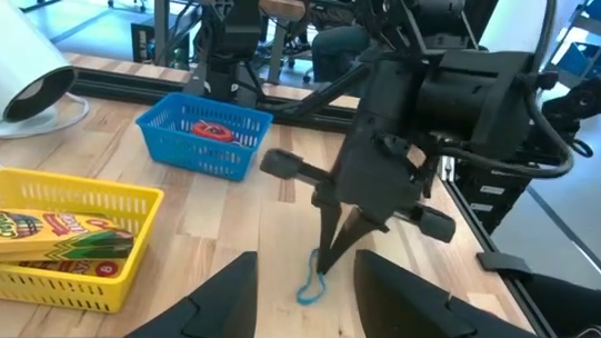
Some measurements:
If I'm looking through this camera, how far away is the yellow bin seen at (17, 188)?
1) 333 mm
2) 528 mm
1) 333 mm
More than 400 mm wide: is that true of the blue bin seen at (180, 149)?
1) Yes
2) No
2) No
Tell me the distance from the camera to the blue bin seen at (180, 149).
1) 449 mm
2) 214 mm
3) 102 mm
4) 48 mm
1) 449 mm
Now find how far the yellow bin seen at (17, 188) is from the blue bin seen at (180, 149).
1) 723 mm
2) 357 mm
3) 177 mm
3) 177 mm
